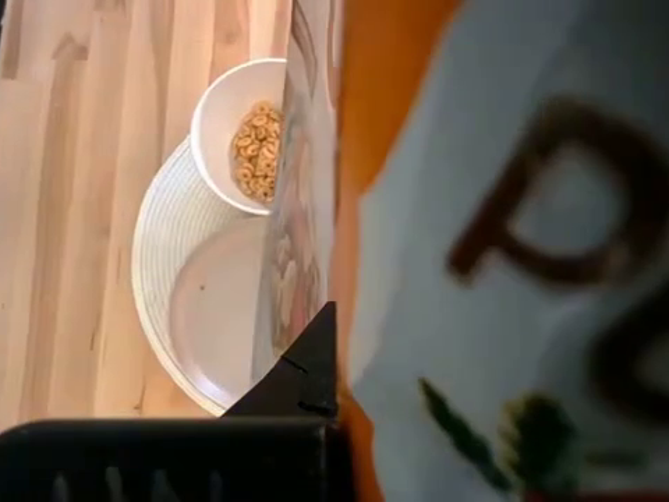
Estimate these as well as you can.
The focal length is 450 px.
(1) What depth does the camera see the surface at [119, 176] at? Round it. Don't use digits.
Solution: Eighteen inches.
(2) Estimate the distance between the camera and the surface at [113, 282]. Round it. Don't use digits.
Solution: Seventeen inches.
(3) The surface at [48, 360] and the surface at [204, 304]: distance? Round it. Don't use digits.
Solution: Six inches.
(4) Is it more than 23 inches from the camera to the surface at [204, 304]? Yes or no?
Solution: No.
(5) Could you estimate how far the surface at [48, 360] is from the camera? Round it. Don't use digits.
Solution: Seventeen inches.
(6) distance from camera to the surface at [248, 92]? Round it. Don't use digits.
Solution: Eighteen inches.
